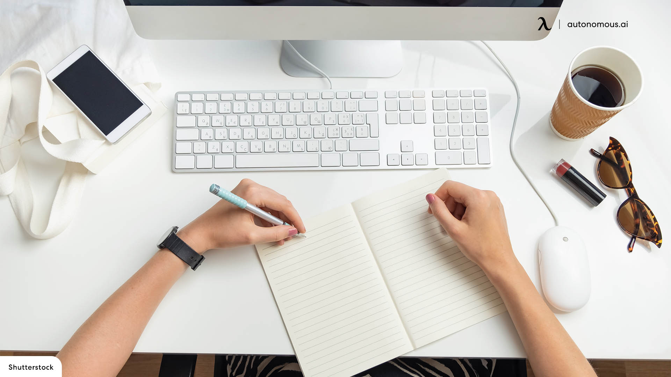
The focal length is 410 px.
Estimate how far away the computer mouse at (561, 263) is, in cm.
62.3
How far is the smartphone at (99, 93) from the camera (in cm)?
67.2
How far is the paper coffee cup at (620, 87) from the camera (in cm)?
62.8
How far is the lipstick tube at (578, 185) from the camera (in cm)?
67.5
